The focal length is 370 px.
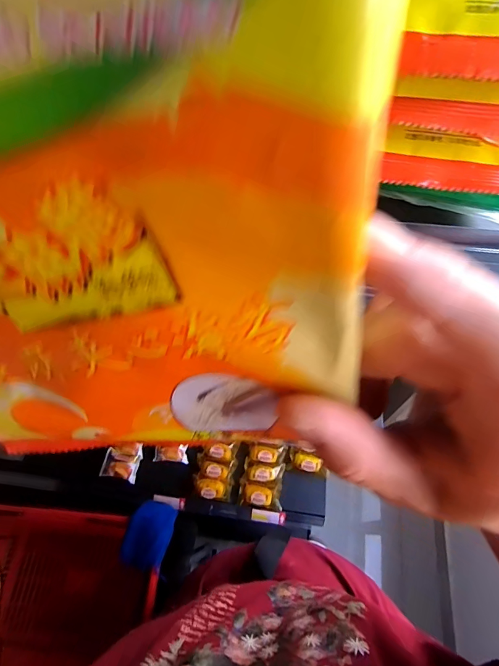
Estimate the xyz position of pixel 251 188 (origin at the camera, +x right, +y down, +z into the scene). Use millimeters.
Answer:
(0, -26, 67)

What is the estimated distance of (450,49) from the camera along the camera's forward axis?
0.130 m

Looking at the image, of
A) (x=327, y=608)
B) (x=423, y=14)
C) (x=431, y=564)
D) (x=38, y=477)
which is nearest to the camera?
(x=423, y=14)

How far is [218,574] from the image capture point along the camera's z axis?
0.461 meters

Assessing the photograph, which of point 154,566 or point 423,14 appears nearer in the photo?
point 423,14

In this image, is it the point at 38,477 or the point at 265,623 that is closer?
the point at 265,623

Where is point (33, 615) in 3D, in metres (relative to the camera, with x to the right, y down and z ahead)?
(-0.519, 0.678, 0.885)

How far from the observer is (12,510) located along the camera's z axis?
2.530 ft

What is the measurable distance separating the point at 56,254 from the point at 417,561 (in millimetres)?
1642

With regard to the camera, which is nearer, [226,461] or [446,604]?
[226,461]

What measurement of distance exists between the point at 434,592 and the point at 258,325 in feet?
5.234

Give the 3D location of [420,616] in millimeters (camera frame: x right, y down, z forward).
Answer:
(576, 952, 1237)

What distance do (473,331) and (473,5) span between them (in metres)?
0.127

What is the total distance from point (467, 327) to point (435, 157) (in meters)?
0.127

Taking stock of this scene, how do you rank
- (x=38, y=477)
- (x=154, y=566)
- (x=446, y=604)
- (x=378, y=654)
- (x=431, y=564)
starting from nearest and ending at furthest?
(x=378, y=654) → (x=154, y=566) → (x=38, y=477) → (x=446, y=604) → (x=431, y=564)

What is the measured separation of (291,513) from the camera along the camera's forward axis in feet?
3.406

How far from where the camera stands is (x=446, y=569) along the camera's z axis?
122.4 centimetres

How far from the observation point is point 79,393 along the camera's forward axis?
118 mm

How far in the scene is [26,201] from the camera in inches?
2.97

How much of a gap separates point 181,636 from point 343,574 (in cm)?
22.6

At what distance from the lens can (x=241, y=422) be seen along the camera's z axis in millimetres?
129

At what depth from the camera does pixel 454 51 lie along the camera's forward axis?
0.425 ft

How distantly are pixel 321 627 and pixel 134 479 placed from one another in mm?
870
